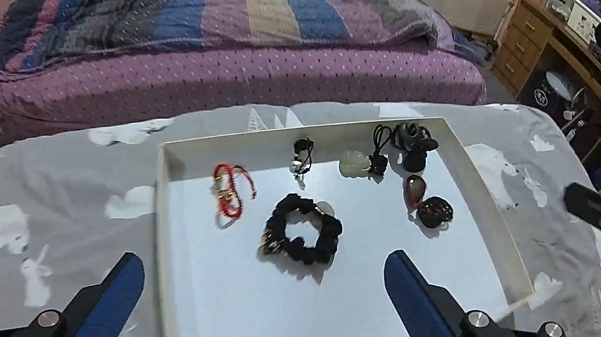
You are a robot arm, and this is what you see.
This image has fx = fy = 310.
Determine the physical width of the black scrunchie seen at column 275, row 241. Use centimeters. Somewhere near 6.4 cm.
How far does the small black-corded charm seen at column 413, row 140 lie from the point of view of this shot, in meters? The small black-corded charm seen at column 413, row 140 sits about 0.300 m away.
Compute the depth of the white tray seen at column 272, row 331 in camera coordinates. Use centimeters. 21.9 cm or so.
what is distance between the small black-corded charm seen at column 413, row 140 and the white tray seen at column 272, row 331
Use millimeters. ~235 mm
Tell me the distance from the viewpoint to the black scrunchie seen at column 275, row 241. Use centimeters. I'd estimate 25.2 cm.
